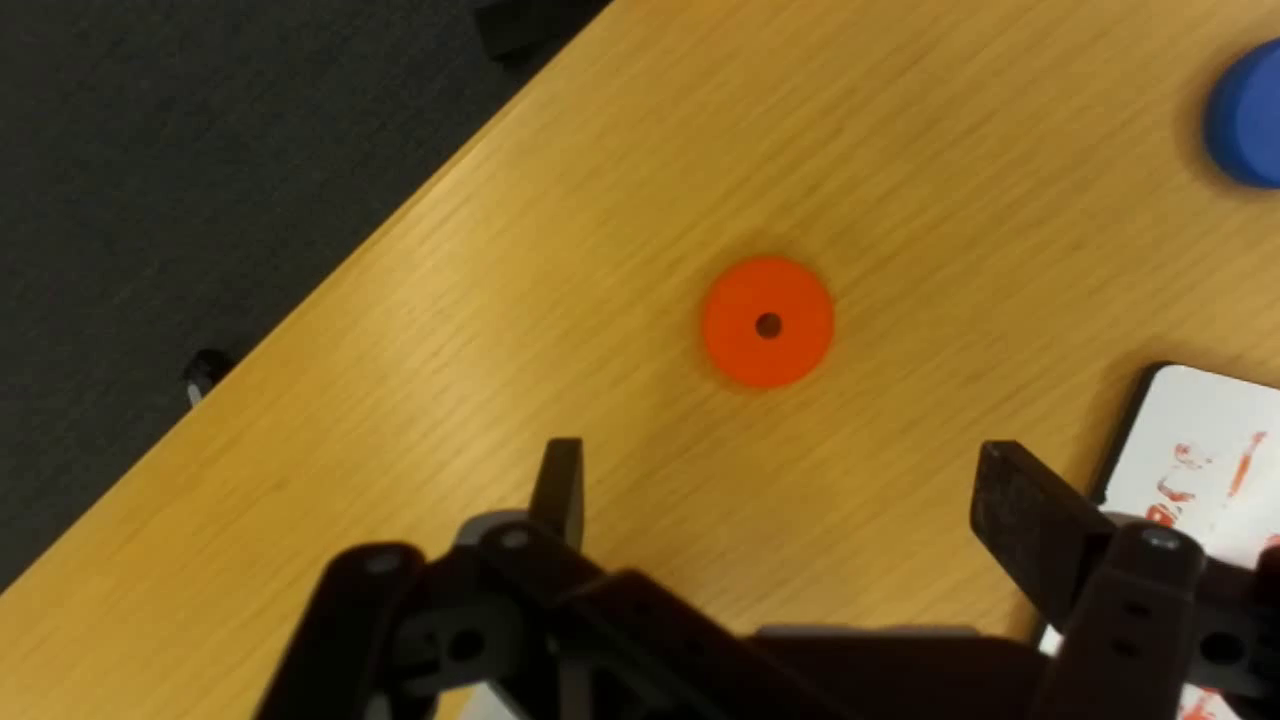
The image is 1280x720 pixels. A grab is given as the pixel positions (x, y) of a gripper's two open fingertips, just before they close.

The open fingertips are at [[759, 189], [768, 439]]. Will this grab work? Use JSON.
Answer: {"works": true}

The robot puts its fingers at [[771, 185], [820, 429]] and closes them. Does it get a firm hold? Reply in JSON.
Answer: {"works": true}

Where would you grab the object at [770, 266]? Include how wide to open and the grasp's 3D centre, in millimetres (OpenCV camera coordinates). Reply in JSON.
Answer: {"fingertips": [[682, 375], [852, 261]], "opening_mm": 58, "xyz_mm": [36, -13, 213]}

